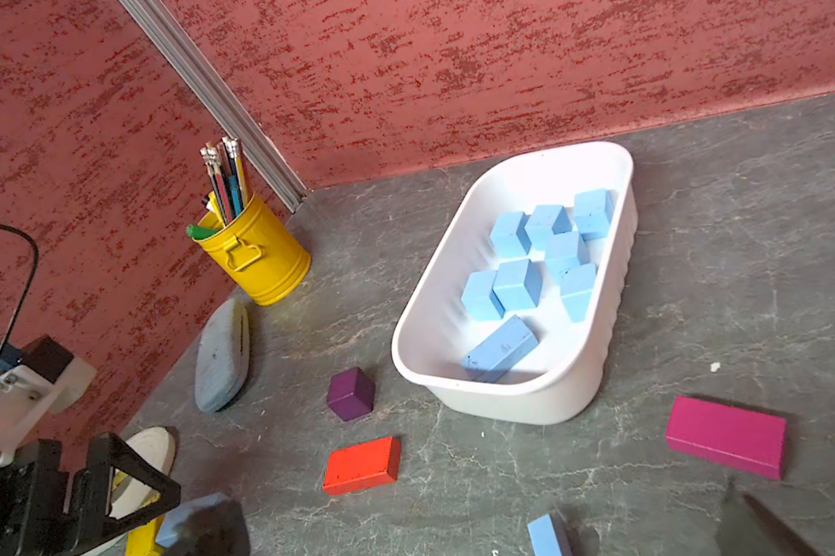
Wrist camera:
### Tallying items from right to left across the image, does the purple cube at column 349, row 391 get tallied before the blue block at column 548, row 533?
No.

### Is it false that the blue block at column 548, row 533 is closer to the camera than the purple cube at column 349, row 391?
No.

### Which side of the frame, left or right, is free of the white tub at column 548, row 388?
Left.

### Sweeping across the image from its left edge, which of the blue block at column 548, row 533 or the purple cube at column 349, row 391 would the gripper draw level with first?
The purple cube.

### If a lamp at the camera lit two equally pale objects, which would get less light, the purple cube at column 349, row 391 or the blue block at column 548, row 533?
The purple cube.

